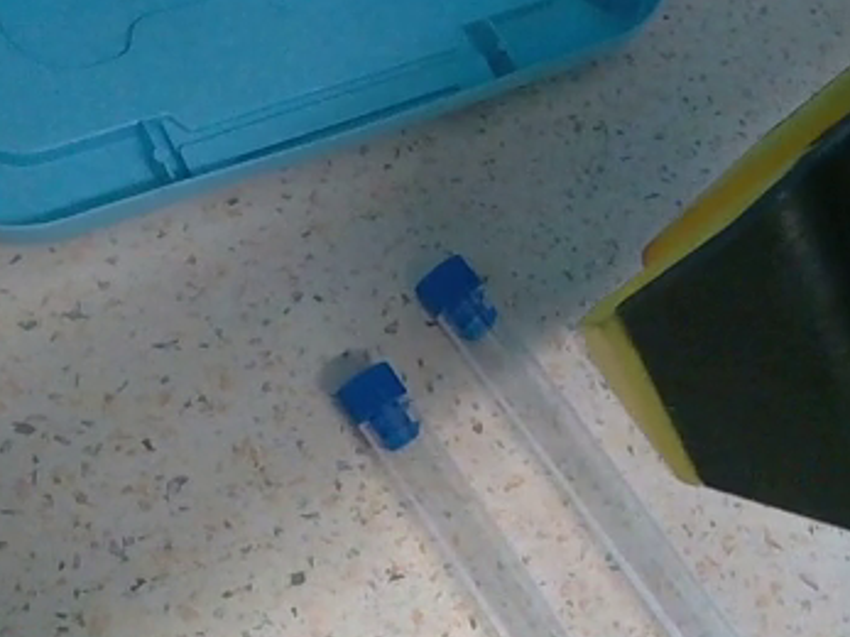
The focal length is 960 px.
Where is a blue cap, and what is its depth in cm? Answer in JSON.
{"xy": [449, 290], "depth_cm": 25.1}
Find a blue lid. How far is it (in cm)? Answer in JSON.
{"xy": [96, 1], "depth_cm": 26.2}
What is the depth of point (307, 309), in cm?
25.1
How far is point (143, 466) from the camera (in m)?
0.229
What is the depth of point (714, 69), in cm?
31.0
